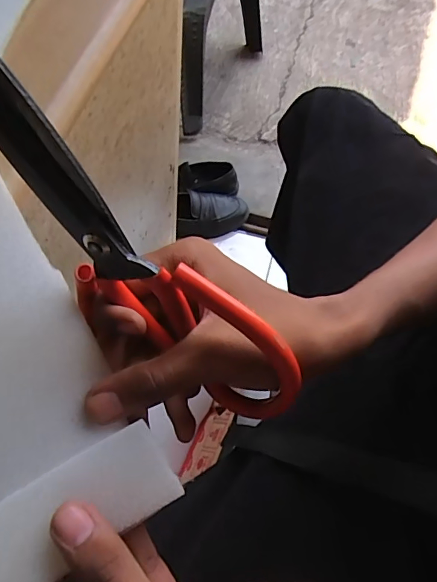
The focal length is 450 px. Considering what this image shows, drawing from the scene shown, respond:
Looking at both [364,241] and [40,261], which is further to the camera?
[364,241]

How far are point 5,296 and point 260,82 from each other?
1.377m

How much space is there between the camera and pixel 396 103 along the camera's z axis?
141.9cm

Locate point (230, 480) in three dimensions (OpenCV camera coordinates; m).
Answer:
(0.009, 0.162, 0.388)

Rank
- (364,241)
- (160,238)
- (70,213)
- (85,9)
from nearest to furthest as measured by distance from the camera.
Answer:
(70,213)
(85,9)
(364,241)
(160,238)

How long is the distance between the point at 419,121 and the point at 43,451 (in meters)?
1.492

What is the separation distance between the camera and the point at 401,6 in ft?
5.485

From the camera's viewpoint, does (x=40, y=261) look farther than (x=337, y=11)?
No

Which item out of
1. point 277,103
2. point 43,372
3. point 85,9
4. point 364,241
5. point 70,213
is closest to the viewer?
point 70,213

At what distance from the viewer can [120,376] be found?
193mm

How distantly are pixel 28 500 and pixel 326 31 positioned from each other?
170.9 cm

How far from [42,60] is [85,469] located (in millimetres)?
233

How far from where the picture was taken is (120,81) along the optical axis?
0.372 meters

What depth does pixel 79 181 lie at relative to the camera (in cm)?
15.9

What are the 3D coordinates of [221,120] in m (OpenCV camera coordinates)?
(0.005, -0.488, 1.288)

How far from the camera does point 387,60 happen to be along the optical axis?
1511 millimetres

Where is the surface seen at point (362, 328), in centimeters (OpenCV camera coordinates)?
(6.9, 1.8, 22.6)

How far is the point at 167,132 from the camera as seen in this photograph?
0.561m

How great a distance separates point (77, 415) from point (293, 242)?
1.211 ft

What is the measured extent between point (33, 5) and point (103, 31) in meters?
0.051

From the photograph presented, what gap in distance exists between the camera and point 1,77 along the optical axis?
0.438 feet

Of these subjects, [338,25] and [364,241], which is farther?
[338,25]

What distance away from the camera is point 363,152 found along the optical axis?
53.9cm
